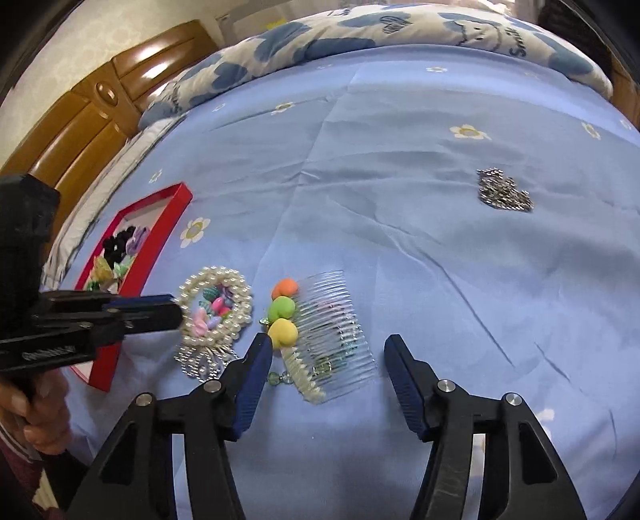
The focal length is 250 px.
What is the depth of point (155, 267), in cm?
23.6
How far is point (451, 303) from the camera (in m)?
0.13
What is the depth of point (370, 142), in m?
0.24
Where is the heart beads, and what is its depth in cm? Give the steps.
Location: (283, 310)
Endpoints: (267, 311), (295, 304)
Size in the image = √((295 − 267)² + (311 − 304)²) = 29 px
Actual size ≈ 1.8 cm
Distance from the camera = focal length × actual size / size in the image = 250 × 1.8 / 29 = 15.5 cm
